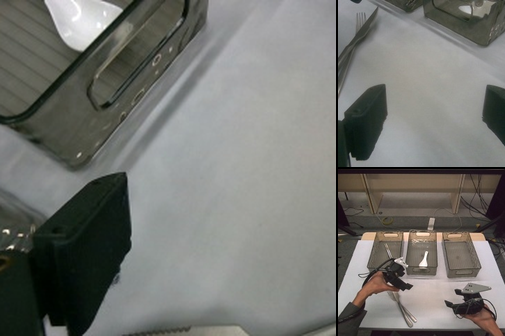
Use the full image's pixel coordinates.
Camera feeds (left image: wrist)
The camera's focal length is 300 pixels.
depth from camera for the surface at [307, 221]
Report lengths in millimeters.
183 mm
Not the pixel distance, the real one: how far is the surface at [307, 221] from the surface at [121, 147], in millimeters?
129 mm
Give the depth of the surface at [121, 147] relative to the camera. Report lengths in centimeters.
20.3 cm
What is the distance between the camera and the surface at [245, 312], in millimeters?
171 mm
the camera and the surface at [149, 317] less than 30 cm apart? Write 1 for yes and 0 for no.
1
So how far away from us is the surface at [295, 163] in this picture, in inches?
7.6 in
